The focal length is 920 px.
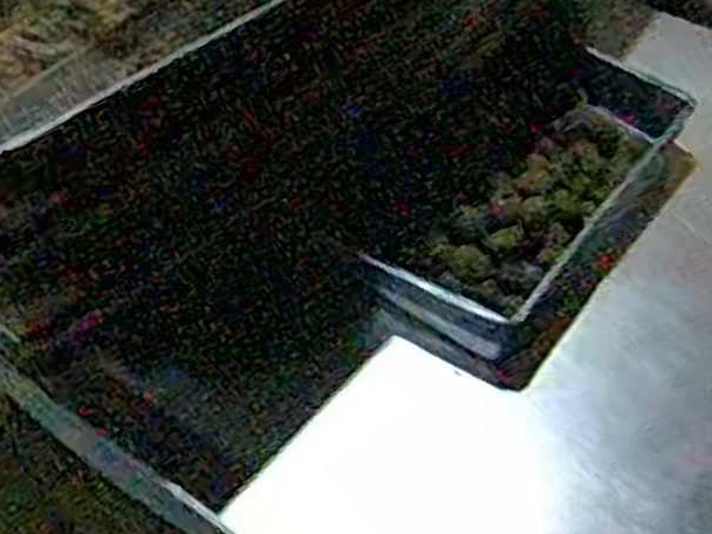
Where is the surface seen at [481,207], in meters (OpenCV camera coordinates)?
(0.117, -0.055, 0.857)

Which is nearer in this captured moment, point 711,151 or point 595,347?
point 595,347

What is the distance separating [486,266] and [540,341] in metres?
0.082

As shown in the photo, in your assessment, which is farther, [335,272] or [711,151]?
[711,151]

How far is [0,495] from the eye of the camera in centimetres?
70.8

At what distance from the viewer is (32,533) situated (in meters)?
0.690

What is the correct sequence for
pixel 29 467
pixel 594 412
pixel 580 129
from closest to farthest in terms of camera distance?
pixel 29 467 → pixel 594 412 → pixel 580 129

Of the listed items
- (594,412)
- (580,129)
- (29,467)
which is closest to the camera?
(29,467)

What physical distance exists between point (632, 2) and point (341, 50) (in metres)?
0.295

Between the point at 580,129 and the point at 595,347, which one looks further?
the point at 580,129

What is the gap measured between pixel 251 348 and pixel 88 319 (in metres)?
0.145

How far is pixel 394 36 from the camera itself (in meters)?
0.840

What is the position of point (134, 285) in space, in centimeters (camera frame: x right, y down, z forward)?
(-19.4, 1.6, 79.7)

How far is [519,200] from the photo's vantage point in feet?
2.838

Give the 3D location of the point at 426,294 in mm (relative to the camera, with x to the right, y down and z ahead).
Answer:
(63, 24, 821)

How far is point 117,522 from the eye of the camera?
2.260 feet

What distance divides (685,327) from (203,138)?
0.458 metres

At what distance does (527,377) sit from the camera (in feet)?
2.649

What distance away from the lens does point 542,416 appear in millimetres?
796

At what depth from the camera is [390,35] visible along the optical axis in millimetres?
838

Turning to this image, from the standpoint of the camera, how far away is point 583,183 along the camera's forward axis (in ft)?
2.913

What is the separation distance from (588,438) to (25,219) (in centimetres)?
50.6

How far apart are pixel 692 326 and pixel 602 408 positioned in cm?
11.8
